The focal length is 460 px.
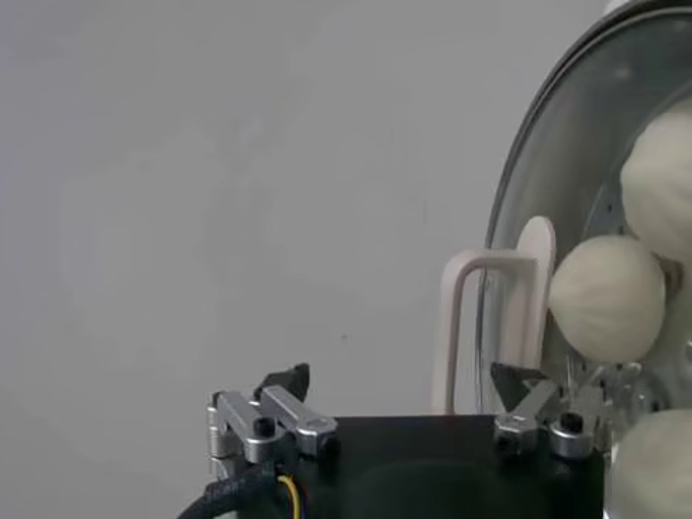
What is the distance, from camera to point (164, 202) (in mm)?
524

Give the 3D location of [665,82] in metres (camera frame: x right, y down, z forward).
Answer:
(0.167, -0.092, 0.229)

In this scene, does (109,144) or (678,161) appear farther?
(109,144)

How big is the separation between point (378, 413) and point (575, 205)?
1.111ft

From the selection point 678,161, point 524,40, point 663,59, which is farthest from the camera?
point 524,40

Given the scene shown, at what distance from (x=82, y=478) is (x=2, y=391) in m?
0.132

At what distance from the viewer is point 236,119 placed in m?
0.515

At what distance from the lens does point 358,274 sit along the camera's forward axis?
1.732ft

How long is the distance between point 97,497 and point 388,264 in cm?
42.4

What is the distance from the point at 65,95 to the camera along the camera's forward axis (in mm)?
518

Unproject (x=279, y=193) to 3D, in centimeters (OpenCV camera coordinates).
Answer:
(-7.2, -7.2, 52.1)

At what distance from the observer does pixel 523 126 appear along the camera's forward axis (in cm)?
28.6

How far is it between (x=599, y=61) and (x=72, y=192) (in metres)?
0.521

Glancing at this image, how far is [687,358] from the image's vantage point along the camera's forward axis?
0.747 ft

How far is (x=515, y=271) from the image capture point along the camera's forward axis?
231 millimetres

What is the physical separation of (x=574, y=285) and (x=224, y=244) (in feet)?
1.231

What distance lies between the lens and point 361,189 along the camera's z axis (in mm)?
521

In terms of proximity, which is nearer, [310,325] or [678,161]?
[678,161]

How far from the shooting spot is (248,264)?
526 mm

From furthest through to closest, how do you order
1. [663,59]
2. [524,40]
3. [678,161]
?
[524,40]
[663,59]
[678,161]

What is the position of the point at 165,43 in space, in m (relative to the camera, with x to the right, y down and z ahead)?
(-0.193, -0.232, 0.512)

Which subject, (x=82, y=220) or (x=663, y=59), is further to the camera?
(x=82, y=220)

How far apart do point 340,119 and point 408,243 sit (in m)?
0.157
